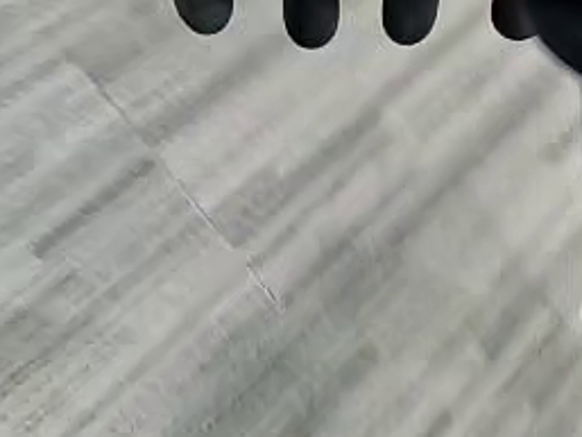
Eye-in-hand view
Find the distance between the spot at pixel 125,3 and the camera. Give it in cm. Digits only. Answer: 65.8
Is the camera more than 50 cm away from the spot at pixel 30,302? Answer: Yes.
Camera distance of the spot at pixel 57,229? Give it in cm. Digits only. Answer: 61.5
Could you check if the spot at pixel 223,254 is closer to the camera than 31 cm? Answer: No.
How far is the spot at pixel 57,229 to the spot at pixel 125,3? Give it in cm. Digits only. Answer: 21.2
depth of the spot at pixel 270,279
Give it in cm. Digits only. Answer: 68.1
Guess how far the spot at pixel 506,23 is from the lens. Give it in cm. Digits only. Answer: 18.0
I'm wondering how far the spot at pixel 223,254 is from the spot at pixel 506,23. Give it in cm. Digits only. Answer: 50.6
